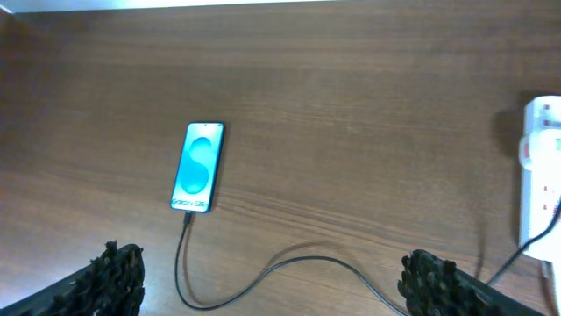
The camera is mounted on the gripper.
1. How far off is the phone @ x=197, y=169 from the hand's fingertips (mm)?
421
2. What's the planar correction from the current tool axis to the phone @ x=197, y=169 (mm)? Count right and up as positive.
-141, -153
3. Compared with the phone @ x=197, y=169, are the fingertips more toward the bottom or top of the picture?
bottom
